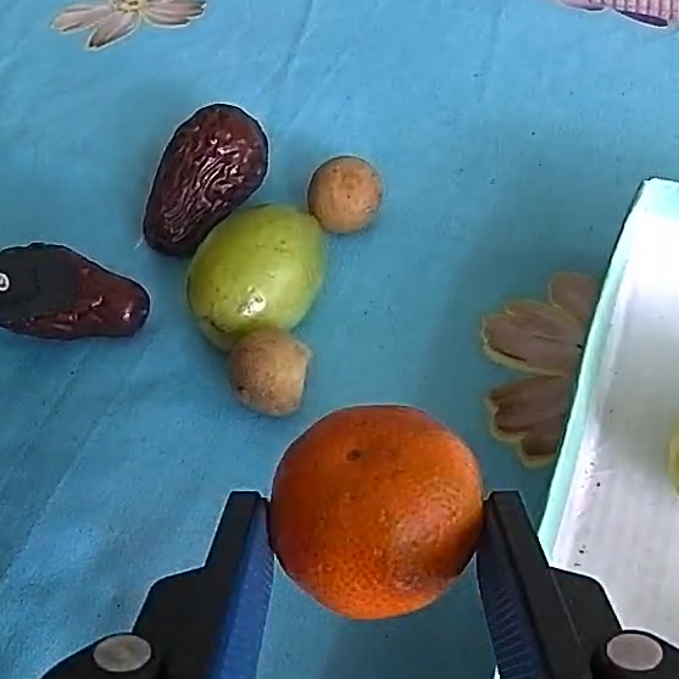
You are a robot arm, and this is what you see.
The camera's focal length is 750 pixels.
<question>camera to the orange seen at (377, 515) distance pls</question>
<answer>10.5 cm</answer>
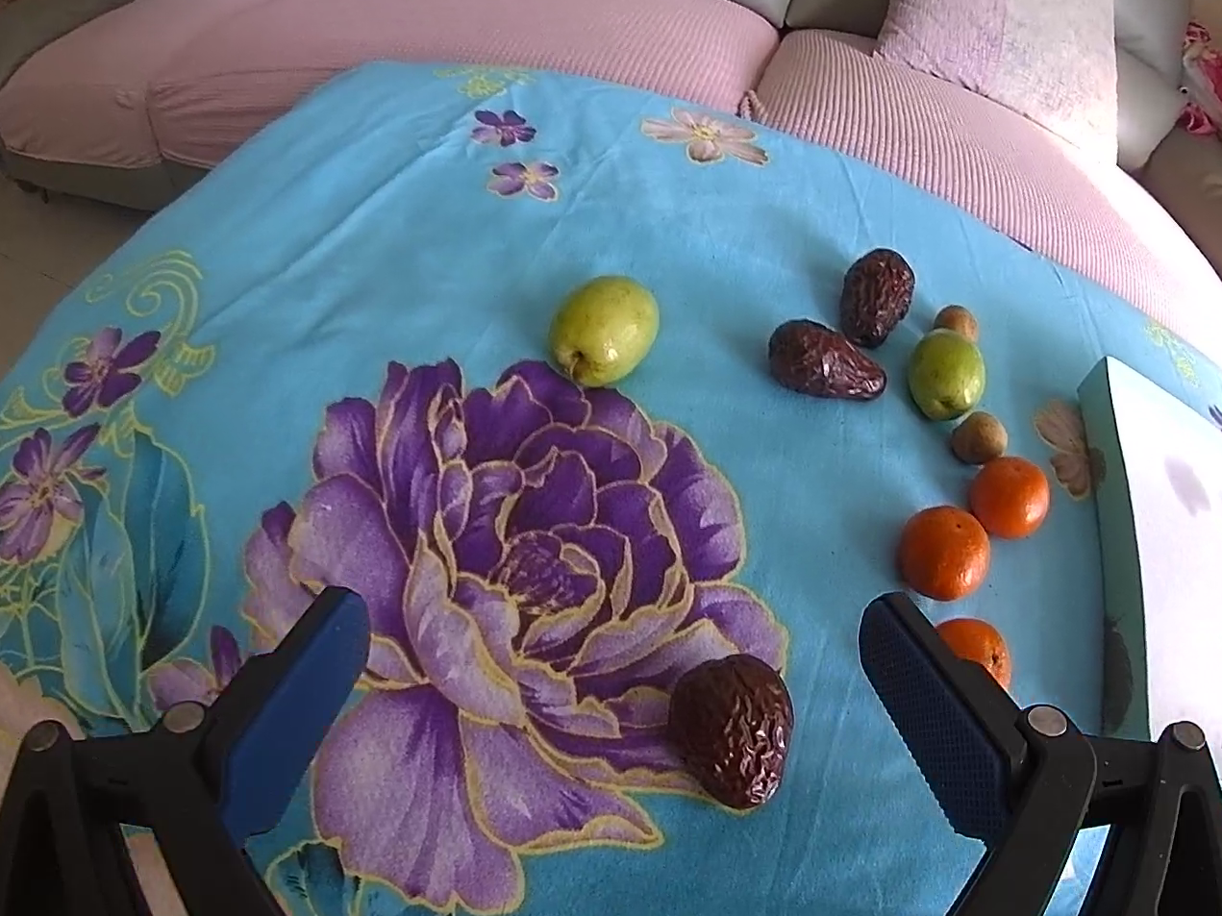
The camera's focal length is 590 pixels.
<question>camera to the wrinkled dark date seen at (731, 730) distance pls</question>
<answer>13.7 cm</answer>
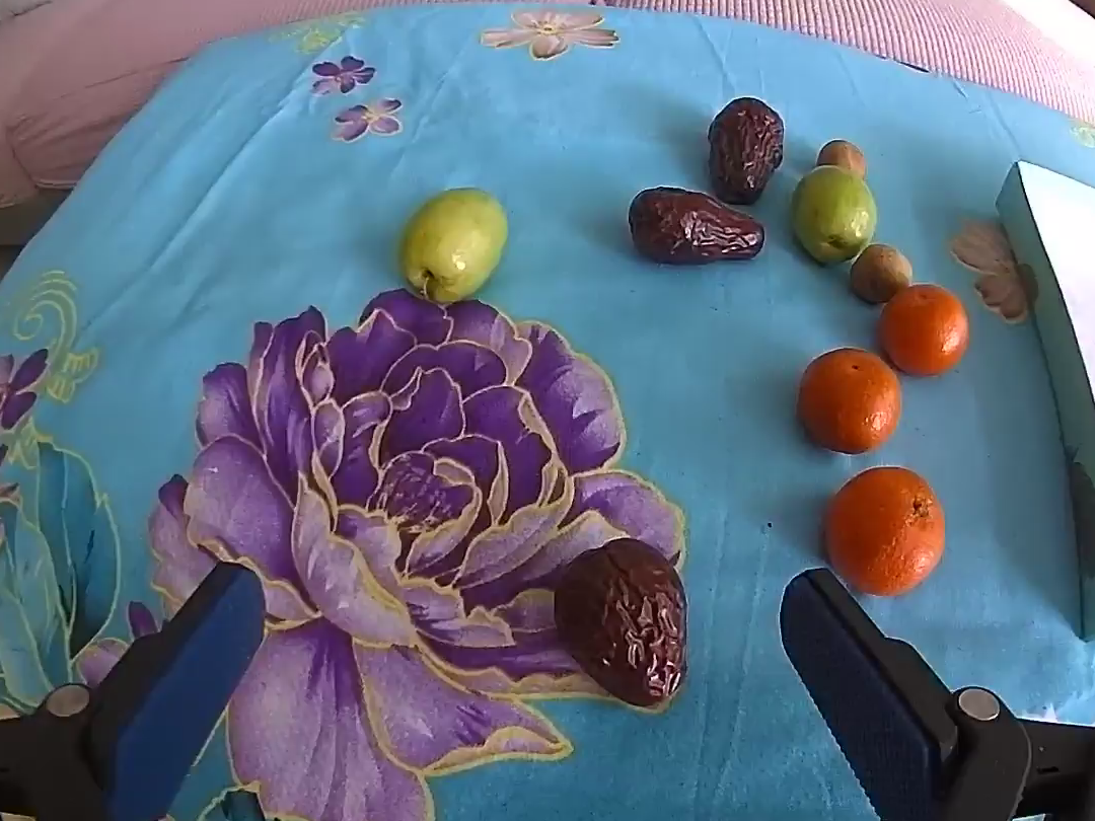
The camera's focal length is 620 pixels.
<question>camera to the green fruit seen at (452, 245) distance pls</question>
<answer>22.4 cm</answer>
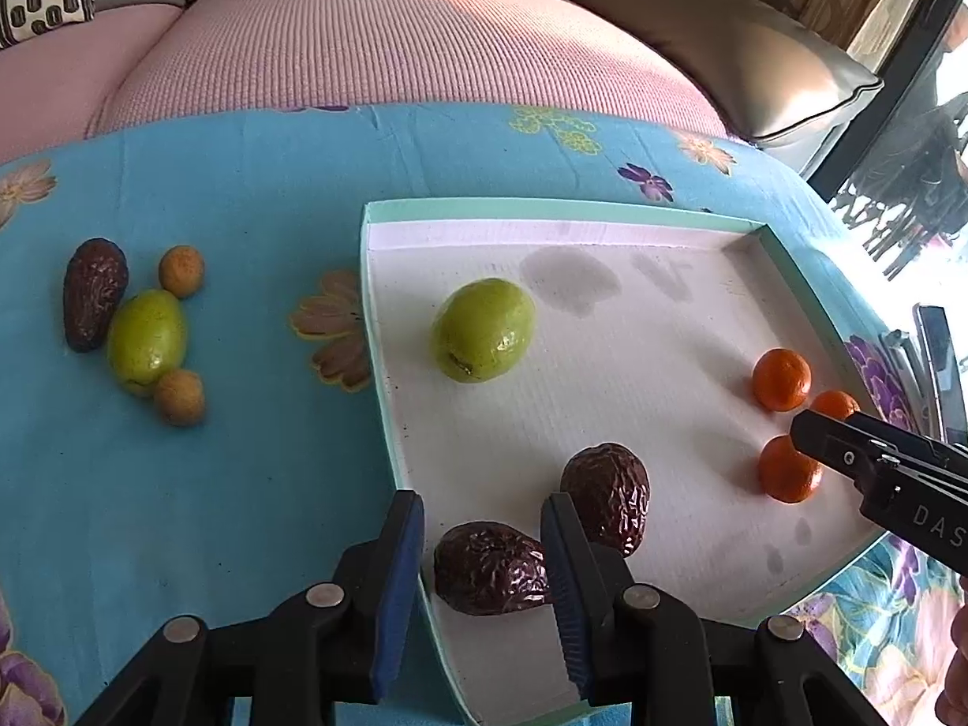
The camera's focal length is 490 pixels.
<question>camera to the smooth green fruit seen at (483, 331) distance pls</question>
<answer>18.7 cm</answer>
